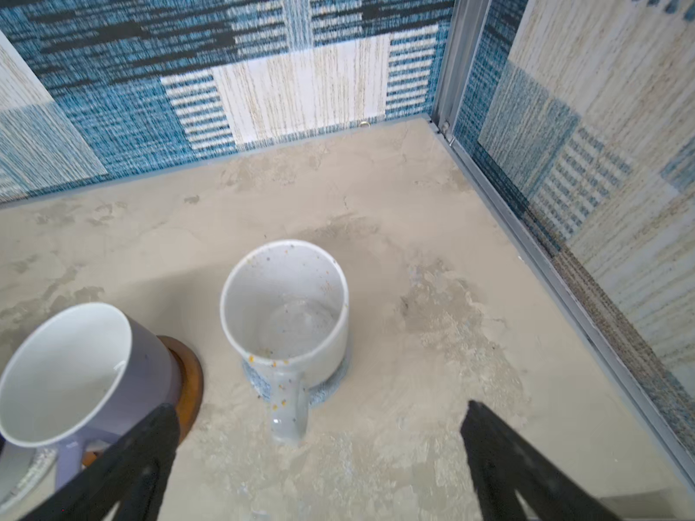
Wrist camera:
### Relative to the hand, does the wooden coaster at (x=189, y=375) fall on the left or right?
left

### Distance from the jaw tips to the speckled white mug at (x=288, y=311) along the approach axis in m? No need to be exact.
0.17 meters

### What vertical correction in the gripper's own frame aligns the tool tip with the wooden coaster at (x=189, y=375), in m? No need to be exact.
down: 0.12 meters

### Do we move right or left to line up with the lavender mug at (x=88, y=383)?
left

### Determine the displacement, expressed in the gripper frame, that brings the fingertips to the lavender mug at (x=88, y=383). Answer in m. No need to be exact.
left: 0.20 meters, then down: 0.11 meters, then forward: 0.12 meters

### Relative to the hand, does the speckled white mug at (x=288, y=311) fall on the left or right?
left

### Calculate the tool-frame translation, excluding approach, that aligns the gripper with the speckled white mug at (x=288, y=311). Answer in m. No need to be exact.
left: 0.03 meters, then down: 0.09 meters

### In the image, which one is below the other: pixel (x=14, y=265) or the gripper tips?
the gripper tips

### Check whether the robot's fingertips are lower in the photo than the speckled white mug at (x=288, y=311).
yes

